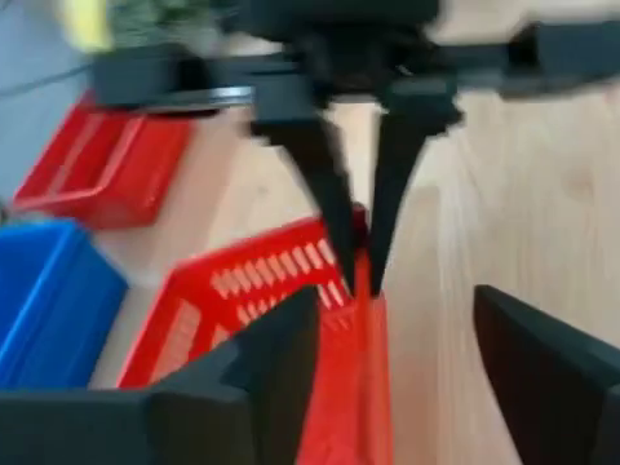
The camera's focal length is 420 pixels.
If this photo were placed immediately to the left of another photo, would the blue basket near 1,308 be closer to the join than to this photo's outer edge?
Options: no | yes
no
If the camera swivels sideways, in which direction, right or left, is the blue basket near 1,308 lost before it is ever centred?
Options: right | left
right
